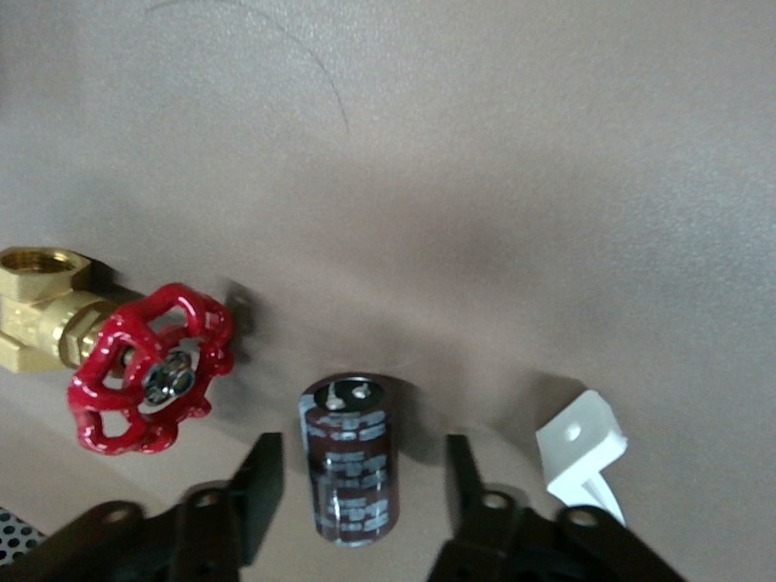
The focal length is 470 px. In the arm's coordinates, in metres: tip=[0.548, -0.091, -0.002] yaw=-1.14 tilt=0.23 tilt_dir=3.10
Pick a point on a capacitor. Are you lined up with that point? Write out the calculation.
Capacitor: at (349, 472)
Where the gripper would land: (362, 473)
Error right in the image ≈ 0.001 m
Error up in the image ≈ 0.018 m
Image right, in the arm's axes = (cos(yaw), sin(yaw)) = (cos(-1.14), sin(-1.14)) = (0.418, -0.909)
Image up, in the arm's axes = (-sin(yaw), cos(yaw)) = (0.909, 0.418)
Move = error right × image right + error up × image up = 0.001 × (0.418, -0.909) + 0.018 × (0.909, 0.418) = (0.017, 0.007) m
Goal = tip + move = (0.548, -0.091) + (0.017, 0.007) = (0.565, -0.084) m
Length of the move = √(0.017² + 0.007²) = 0.018 m
Lined up (within 0.02 m)? 0.018 < 0.02, so yes
